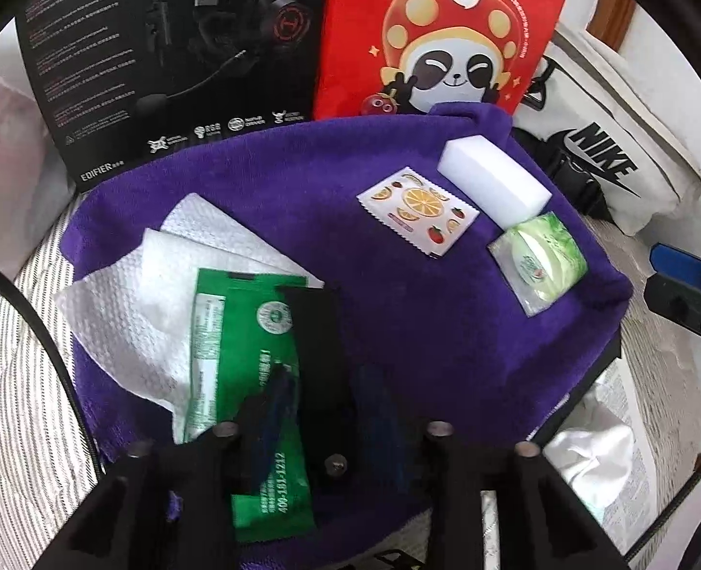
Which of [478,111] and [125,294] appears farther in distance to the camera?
[478,111]

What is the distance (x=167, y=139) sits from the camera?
172mm

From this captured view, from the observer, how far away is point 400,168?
8.23 inches

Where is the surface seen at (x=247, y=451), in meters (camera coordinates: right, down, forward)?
(-0.027, 0.045, 0.068)

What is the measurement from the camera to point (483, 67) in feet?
0.64

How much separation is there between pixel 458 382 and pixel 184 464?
5.02 inches

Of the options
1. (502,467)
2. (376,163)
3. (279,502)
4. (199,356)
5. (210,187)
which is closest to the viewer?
(502,467)

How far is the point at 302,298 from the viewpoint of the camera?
13.7 cm

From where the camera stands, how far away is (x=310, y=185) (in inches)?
7.21

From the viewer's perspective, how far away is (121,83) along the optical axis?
115 millimetres

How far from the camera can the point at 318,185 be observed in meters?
0.18

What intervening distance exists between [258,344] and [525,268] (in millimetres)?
153

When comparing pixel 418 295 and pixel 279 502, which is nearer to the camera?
pixel 279 502

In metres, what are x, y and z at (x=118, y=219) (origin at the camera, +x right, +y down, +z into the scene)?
(-0.131, -0.039, 0.128)

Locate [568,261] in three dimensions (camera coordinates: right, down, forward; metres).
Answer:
(0.147, -0.017, 0.160)

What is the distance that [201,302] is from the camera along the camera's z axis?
0.408ft

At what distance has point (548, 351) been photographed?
6.10 inches

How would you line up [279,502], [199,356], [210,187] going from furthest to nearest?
[210,187], [199,356], [279,502]

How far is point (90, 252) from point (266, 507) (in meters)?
0.14

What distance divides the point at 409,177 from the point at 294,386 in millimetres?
164

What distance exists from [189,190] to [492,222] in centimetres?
20.5

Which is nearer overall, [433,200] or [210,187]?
[210,187]

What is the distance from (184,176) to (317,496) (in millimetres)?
178
